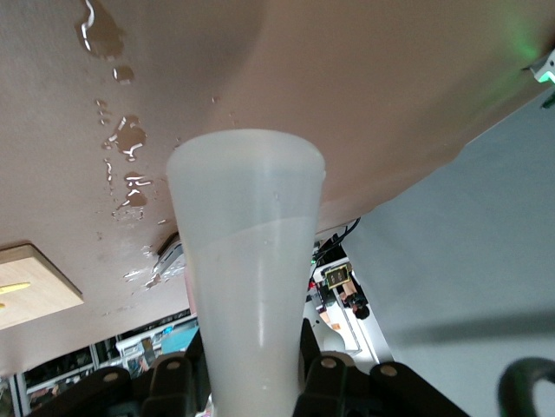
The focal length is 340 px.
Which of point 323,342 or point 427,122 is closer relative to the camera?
point 427,122

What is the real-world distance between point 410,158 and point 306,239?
58.9 centimetres

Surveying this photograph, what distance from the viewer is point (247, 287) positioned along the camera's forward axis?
127 millimetres

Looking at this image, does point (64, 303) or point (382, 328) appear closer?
point (64, 303)

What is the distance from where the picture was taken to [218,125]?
30.0 cm

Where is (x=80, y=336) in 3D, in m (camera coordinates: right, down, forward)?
(-0.701, 0.445, 1.169)

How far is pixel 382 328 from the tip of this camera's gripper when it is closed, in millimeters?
2108

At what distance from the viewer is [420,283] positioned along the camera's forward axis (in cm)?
172.7

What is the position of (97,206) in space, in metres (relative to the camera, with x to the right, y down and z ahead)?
(-0.192, -0.004, 0.351)

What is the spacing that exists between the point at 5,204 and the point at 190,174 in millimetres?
255

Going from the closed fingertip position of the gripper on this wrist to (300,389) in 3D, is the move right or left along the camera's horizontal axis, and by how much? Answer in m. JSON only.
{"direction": "right", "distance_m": 0.019}

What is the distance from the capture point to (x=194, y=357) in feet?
0.401

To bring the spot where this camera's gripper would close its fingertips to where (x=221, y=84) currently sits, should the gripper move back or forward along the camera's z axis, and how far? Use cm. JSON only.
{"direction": "forward", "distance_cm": 8.8}

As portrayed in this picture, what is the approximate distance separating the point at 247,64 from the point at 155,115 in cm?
8.0

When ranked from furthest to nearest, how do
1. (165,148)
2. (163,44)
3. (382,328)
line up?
1. (382,328)
2. (165,148)
3. (163,44)

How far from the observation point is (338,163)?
1.736 ft

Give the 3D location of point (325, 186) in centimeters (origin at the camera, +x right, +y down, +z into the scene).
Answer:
(8.5, -4.3, 61.9)

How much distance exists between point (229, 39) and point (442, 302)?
173.8 centimetres

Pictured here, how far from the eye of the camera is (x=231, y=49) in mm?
222

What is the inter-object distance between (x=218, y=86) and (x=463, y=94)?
0.369 m

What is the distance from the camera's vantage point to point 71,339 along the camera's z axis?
1.152 metres

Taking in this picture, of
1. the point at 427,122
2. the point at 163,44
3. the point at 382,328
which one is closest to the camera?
the point at 163,44

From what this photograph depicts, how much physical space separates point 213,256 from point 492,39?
38.4cm

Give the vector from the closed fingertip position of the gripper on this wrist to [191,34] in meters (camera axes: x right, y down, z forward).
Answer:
(-0.042, -0.165, 0.036)

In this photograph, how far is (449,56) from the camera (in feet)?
1.132

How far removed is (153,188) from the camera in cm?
36.5

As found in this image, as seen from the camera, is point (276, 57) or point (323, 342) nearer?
point (276, 57)
